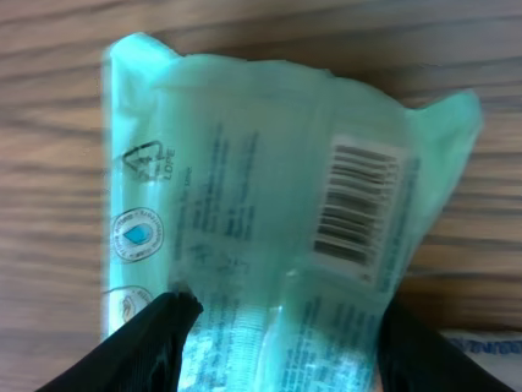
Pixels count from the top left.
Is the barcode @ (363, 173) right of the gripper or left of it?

Right

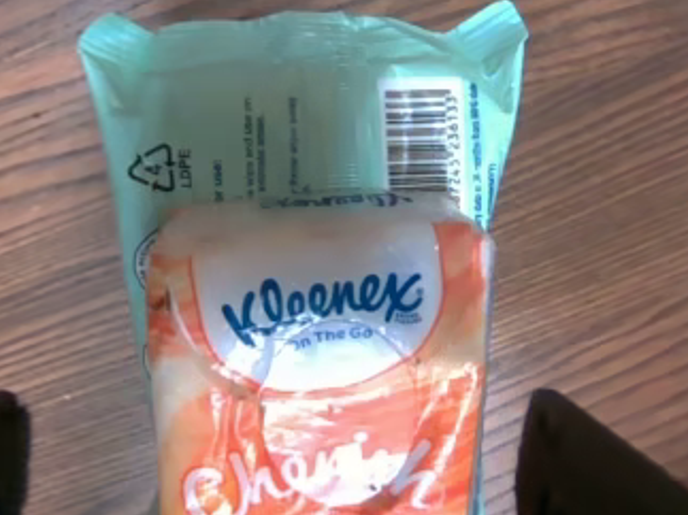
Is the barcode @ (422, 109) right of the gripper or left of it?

Right

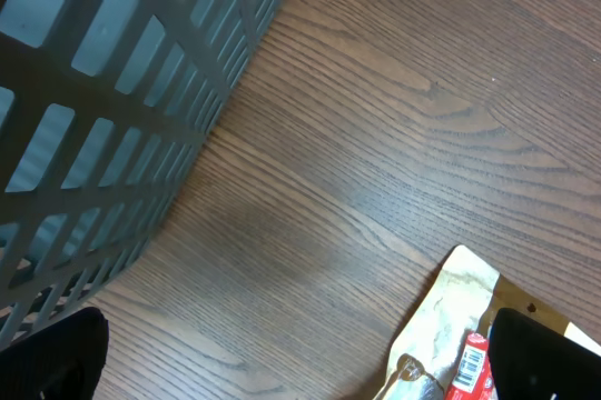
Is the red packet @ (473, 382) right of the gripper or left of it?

Right

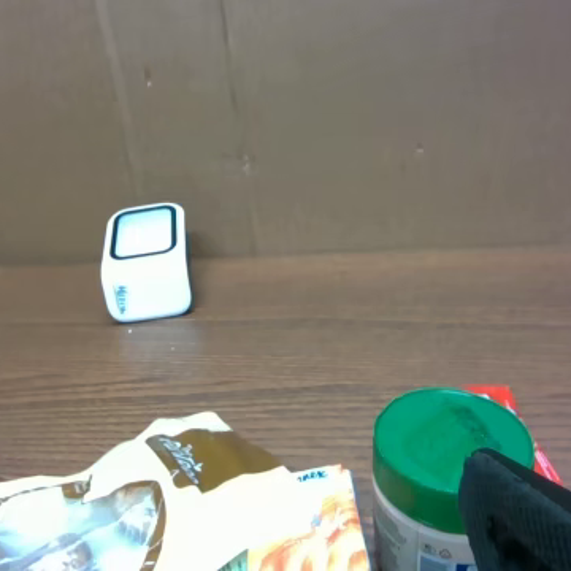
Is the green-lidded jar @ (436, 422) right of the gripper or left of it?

Right

